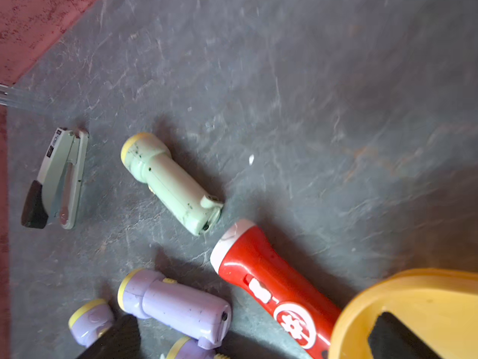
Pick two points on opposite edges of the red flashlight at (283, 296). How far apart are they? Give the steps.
True size: about 3.5 cm
Edge pixels: (268, 312), (303, 276)
Apparent size = sqrt((303 - 268)^2 + (312 - 276)^2) = 50 px
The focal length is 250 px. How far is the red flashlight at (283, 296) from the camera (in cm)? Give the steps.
Distance = focal length * true size / apparent size = 250 * 3.5 / 50 = 17.5 cm
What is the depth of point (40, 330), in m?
0.475
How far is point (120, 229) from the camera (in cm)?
34.5
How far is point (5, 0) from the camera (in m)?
0.406
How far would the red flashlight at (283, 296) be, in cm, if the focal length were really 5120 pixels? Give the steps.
Distance = focal length * true size / apparent size = 5120 * 3.5 / 50 = 358.4 cm
